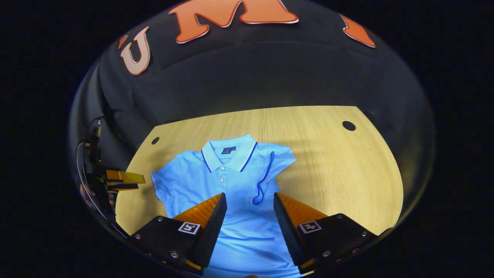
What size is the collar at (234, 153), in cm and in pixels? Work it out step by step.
True size: about 13.8 cm
Edges: (203, 159), (253, 151)
Size in the image = sqrt((253 - 203)^2 + (159 - 151)^2) = 51 px
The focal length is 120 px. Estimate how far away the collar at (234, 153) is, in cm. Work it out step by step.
Distance from the camera = focal length * true size / size in the image = 120 * 13.8 / 51 = 32.5 cm
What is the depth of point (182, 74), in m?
0.320
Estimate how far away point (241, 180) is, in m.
0.267
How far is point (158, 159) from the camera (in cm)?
37.0
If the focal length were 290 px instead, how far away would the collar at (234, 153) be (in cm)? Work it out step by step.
Distance from the camera = focal length * true size / size in the image = 290 * 13.8 / 51 = 78.5 cm
